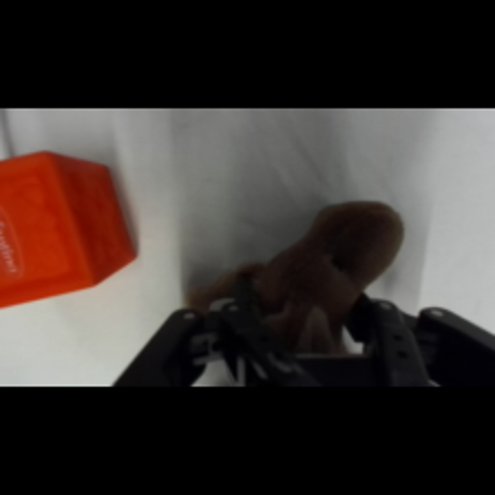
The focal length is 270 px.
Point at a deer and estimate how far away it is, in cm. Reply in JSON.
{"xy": [332, 259], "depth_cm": 12.2}
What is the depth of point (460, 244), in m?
0.162
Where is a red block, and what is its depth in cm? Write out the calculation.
Location: (56, 226)
Edge pixels: (68, 158), (68, 292)
Span in the image = 292 - 158 = 134 px
Real span ≈ 5.3 cm
Depth = focal length · real span / span in the image = 270 · 5.3 / 134 = 10.7 cm
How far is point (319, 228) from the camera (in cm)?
12.8
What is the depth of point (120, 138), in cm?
14.1
